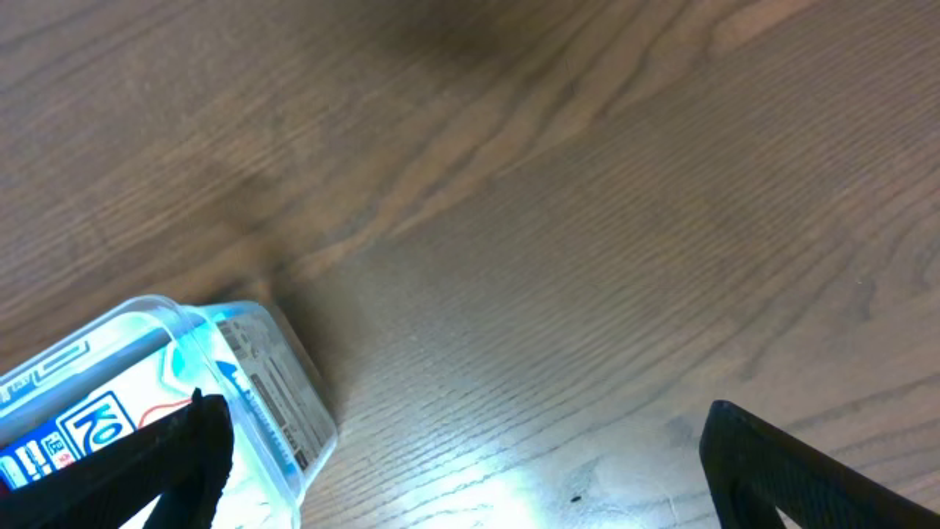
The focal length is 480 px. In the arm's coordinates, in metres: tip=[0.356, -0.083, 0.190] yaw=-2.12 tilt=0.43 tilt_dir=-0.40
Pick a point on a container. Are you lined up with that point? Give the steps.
Container: pixel (119, 375)
Going straight down, the gripper lands at: (488, 319)
Offset right in the image: about -0.218 m
Offset up in the image: about -0.033 m
Image right, in the arm's axes = (cos(yaw), sin(yaw)) = (cos(-2.12), sin(-2.12)) = (-0.522, -0.853)
Image up, in the arm's axes = (-sin(yaw), cos(yaw)) = (0.853, -0.522)
Move = offset right * image right + offset up * image up = -0.218 * (-0.522, -0.853) + (-0.033) * (0.853, -0.522) = (0.086, 0.203) m
Target = tip + move = (0.356, -0.083) + (0.086, 0.203) = (0.442, 0.120) m
Distance to move = sqrt(0.086^2 + 0.203^2) = 0.220 m
Lined up (within 0.02 m)? 0.220 >= 0.02, so no
